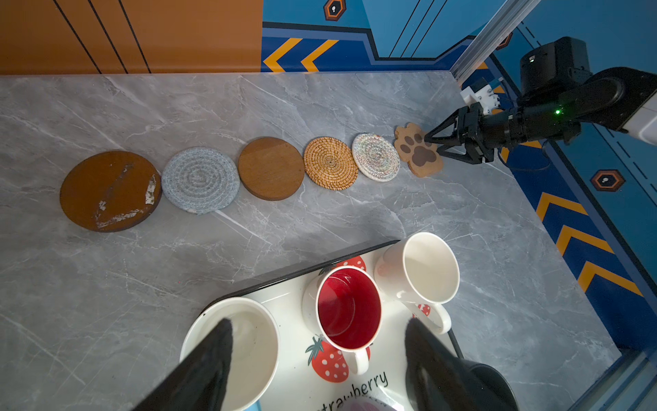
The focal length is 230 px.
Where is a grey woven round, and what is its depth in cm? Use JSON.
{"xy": [199, 176], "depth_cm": 35.2}
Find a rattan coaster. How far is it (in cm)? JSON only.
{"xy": [332, 169], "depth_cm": 42.4}
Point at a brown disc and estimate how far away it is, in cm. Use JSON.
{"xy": [110, 193], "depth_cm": 30.7}
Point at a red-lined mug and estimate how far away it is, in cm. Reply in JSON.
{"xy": [340, 304], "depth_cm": 33.4}
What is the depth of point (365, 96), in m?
0.530
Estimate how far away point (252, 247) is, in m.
0.342
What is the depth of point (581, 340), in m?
0.442
